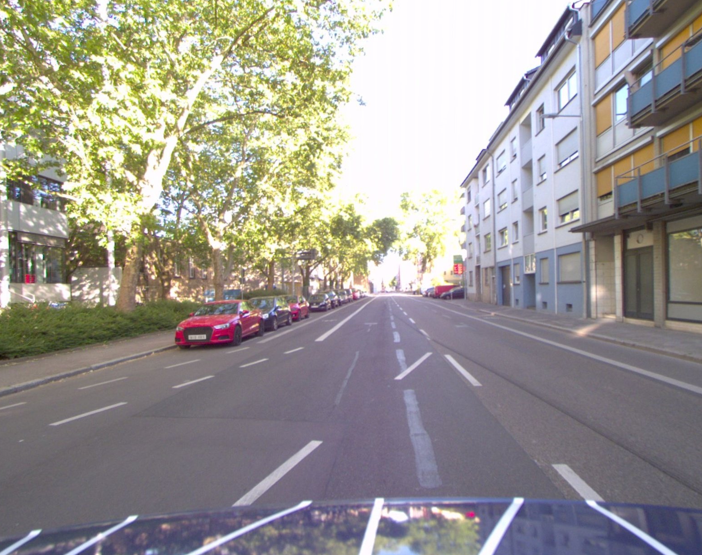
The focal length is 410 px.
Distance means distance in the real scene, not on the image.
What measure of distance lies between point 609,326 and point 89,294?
4088 cm

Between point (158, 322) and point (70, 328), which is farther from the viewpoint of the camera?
point (158, 322)

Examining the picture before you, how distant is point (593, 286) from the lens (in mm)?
16433

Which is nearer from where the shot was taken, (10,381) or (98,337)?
(10,381)

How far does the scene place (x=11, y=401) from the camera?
7629 millimetres

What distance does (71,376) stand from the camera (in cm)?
931

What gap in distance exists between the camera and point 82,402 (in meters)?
7.18

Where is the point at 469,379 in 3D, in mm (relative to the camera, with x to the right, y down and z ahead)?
(2186, 1855, 7235)

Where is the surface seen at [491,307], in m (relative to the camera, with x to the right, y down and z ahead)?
(10.62, 2.27, 29.89)

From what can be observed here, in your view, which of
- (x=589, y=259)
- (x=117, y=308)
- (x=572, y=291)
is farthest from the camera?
(x=572, y=291)

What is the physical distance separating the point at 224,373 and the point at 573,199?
17.0m

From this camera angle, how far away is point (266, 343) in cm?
1394

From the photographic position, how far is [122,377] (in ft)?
30.8

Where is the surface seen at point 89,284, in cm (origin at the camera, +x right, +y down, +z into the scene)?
(-2318, 75, 3880)

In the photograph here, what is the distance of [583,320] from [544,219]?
7802mm

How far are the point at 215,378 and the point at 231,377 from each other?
296mm

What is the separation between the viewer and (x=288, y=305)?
66.0 feet

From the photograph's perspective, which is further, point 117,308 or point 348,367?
point 117,308

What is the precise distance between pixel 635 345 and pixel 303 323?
1518 centimetres

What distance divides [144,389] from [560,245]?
61.8 ft

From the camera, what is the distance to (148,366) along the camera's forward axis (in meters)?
10.7

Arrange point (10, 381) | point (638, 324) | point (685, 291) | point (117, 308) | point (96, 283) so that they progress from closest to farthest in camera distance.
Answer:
point (10, 381) < point (685, 291) < point (638, 324) < point (117, 308) < point (96, 283)

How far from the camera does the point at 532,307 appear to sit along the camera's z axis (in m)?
25.0
